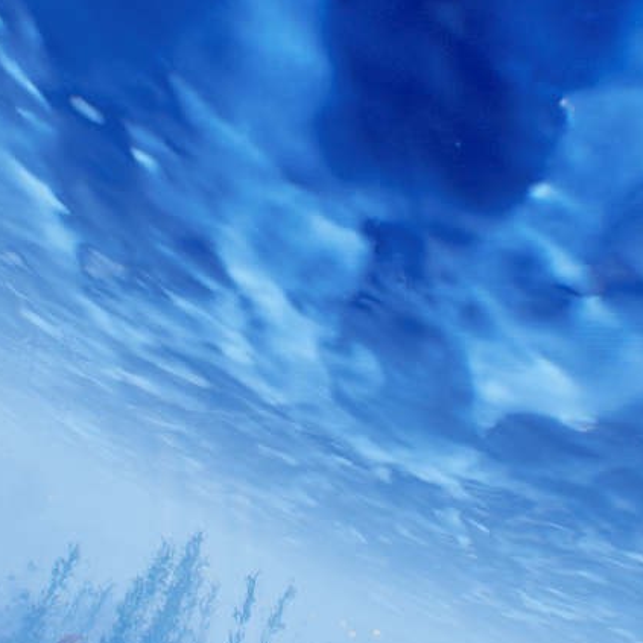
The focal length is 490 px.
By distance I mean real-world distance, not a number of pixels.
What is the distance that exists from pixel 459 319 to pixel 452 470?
7223mm

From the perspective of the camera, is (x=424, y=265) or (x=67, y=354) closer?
(x=424, y=265)

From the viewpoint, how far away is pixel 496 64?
6.16m

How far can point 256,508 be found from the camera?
104 ft

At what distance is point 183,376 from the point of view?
1726 centimetres

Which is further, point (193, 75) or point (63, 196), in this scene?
point (63, 196)

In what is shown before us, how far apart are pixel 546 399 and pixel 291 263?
5948 mm

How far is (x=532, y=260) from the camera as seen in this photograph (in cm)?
804

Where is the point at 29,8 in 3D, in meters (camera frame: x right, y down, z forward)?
(-4.48, -4.71, 7.58)

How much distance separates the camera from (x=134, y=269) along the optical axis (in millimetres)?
12525

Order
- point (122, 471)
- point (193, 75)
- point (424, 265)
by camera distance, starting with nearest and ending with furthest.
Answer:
point (193, 75), point (424, 265), point (122, 471)

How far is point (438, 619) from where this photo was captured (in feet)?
129

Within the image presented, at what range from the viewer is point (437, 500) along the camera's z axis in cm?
1758

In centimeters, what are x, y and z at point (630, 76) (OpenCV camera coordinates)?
(310, -244, 586)

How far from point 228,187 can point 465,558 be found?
20316 millimetres

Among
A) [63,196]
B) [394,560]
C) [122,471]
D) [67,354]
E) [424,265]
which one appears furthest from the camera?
[122,471]

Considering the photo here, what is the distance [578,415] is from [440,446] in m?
4.22

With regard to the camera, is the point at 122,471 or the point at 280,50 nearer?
the point at 280,50

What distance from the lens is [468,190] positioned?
24.6 ft

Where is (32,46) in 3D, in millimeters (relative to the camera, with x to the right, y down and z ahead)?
(-4777, -4465, 8100)

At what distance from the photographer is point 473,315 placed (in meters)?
9.42

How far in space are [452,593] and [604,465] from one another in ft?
72.0

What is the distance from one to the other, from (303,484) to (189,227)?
15755mm
